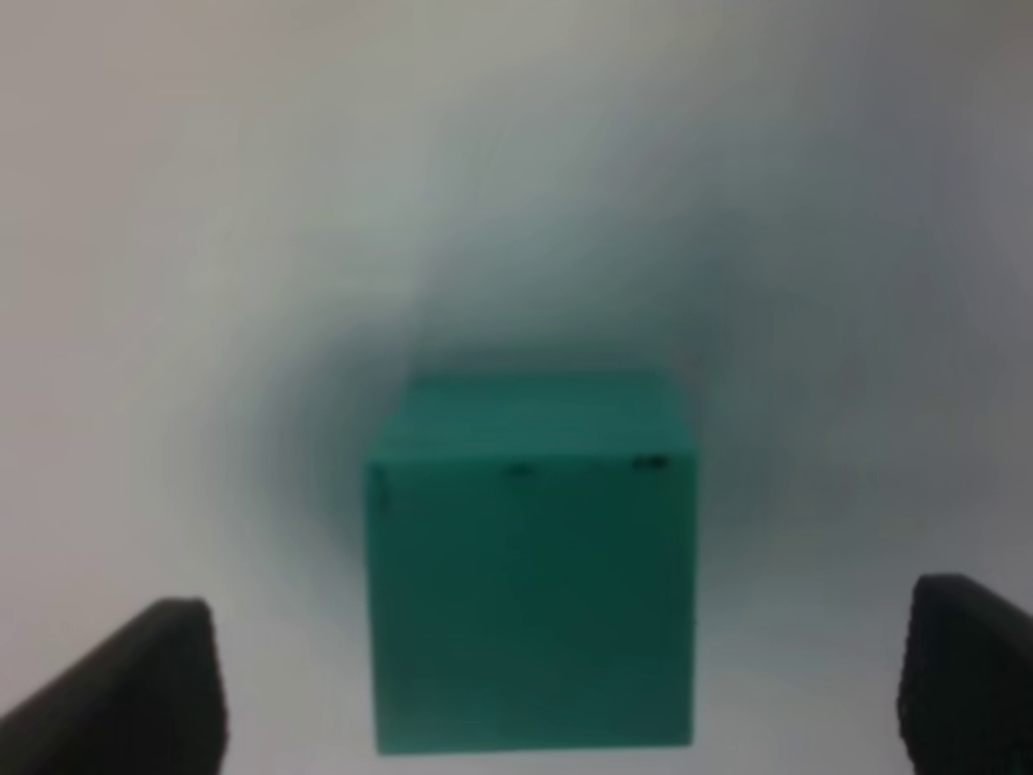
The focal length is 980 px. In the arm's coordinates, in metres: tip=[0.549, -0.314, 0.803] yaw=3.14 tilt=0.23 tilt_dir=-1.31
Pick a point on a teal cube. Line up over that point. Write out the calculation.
Teal cube: at (533, 557)
Going straight down, the gripper lands at: (540, 633)
Offset right in the picture ≈ -0.001 m
Offset up in the picture ≈ 0.012 m
Picture right, in the arm's axes = (cos(yaw), sin(yaw)) = (cos(3.14), sin(3.14)) = (-1.000, 0.002)
Picture up, in the arm's axes = (-sin(yaw), cos(yaw)) = (-0.002, -1.000)
Move = offset right × picture right + offset up × picture up = -0.001 × (-1.000, 0.002) + 0.012 × (-0.002, -1.000) = (0.001, -0.012) m
Target = tip + move = (0.549, -0.314) + (0.001, -0.012) = (0.550, -0.326) m
Length of the move = √(0.001² + (-0.012)²) = 0.012 m
Already lined up (within 0.02 m)? 0.012 < 0.02, so yes
